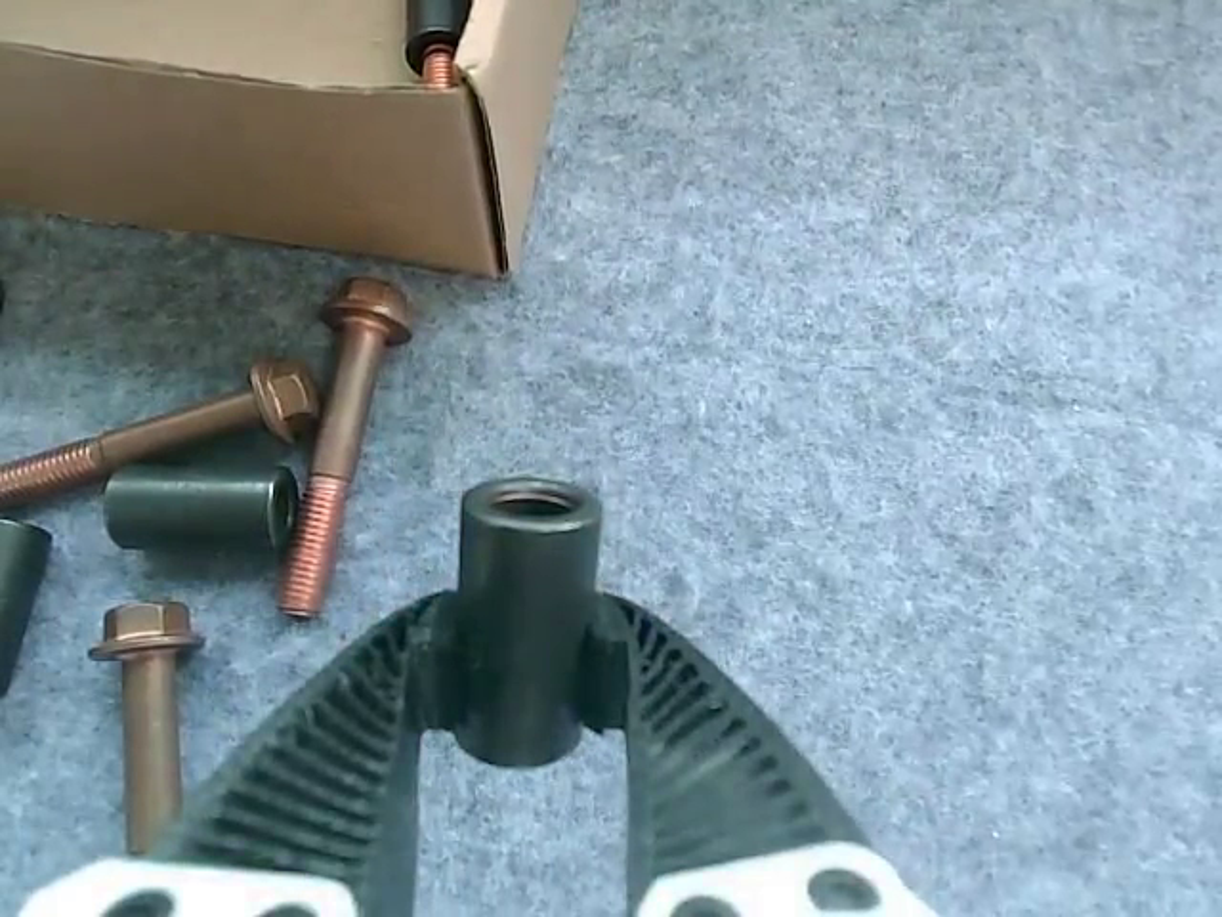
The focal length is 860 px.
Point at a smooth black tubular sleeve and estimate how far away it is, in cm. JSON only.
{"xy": [524, 600], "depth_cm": 11.4}
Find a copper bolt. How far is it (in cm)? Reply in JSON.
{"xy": [371, 314], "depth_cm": 19.1}
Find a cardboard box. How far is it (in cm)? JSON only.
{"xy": [256, 119], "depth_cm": 15.8}
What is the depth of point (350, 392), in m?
0.19
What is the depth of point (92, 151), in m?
0.17
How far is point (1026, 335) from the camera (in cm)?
20.6
